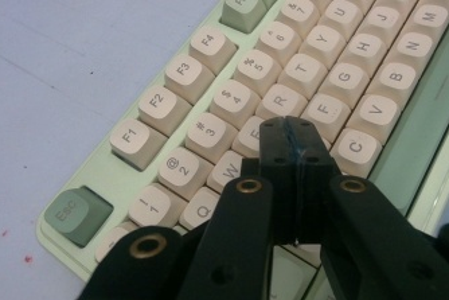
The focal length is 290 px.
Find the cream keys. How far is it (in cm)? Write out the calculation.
Position in the image: (324, 106)
Opposite edges: (310, 105), (341, 125)
Size in the image = sqrt((341 - 310)**2 + (125 - 105)**2) = 37 px
Real size ~ 1.6 cm
Distance from the camera = focal length * real size / size in the image = 290 * 1.6 / 37 = 12.5 cm
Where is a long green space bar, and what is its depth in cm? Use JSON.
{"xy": [437, 86], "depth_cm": 12.1}
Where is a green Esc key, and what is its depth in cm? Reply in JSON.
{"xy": [77, 214], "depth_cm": 11.3}
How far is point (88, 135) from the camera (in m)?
0.176
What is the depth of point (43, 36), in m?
0.219
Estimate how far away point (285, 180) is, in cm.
8.4
